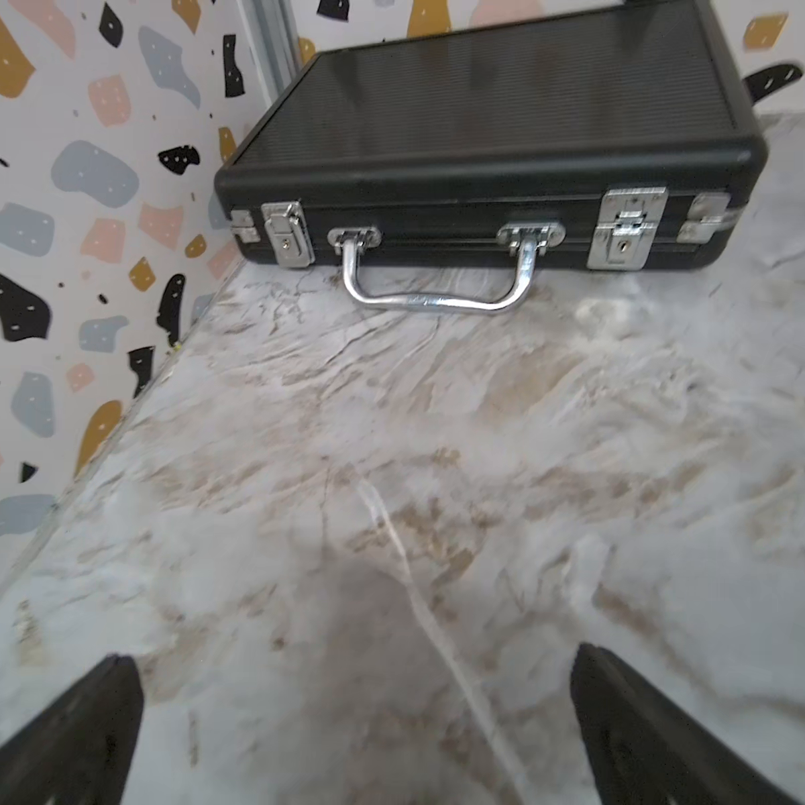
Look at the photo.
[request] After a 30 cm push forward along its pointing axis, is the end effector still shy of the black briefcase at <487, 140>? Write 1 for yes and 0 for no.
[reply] 0
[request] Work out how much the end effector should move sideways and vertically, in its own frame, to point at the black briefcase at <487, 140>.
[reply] Shift 7.1 cm right and 10.4 cm up.
